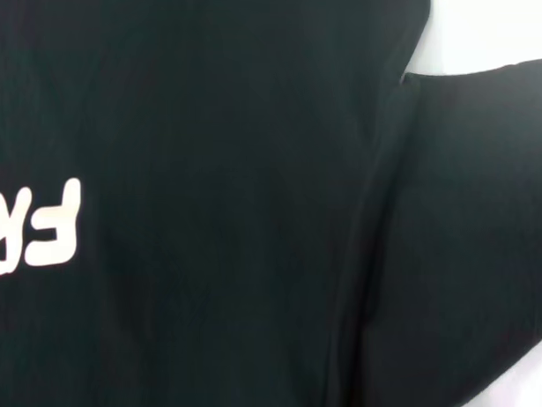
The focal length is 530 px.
**Question:** I'd like the distance from the camera to the spot at x=233, y=295.
**Answer:** About 9.4 inches

**Question:** Estimate the real-world distance between the spot at x=263, y=338 and the spot at x=497, y=382.
**Answer:** About 3.6 inches

**Question:** Please report the distance between the lens and the spot at x=497, y=382.
**Answer:** About 7.5 inches

**Question:** Depth to the spot at x=263, y=338, please.
**Answer:** About 9.0 inches

**Question:** Please report the distance between the lens and the spot at x=323, y=97.
**Answer:** About 9.9 inches

**Question:** How far does the spot at x=488, y=301 lie from the point of view of this shot?
**Answer:** About 7.8 inches

**Question:** At what distance from the camera does the spot at x=422, y=58 appear?
**Answer:** About 9.4 inches

**Question:** the depth at the spot at x=254, y=6?
**Answer:** About 11.2 inches

